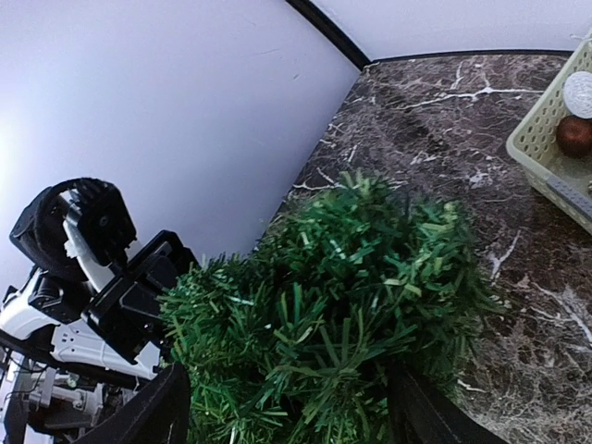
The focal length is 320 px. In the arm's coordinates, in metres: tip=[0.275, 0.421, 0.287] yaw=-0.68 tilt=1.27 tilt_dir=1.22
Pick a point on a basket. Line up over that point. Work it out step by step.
Basket: at (560, 185)
Going straight down, the gripper lands at: (484, 396)
Gap right in the picture ≈ 0.141 m
Gap up in the picture ≈ 0.134 m
Picture right, in the arm's axes = (cos(yaw), sin(yaw)) = (cos(-0.68), sin(-0.68)) = (0.778, -0.629)
Picture up, in the arm's axes = (-sin(yaw), cos(yaw)) = (0.629, 0.778)
Move = gap right · picture right + gap up · picture up = 0.141 · (0.778, -0.629) + 0.134 · (0.629, 0.778) = (0.194, 0.016) m
Goal = tip + move = (0.275, 0.421) + (0.194, 0.016) = (0.469, 0.437) m
Distance to move = √(0.194² + 0.016²) = 0.195 m
Lined up before moving (within 0.02 m)? 0.195 ≥ 0.02, so no
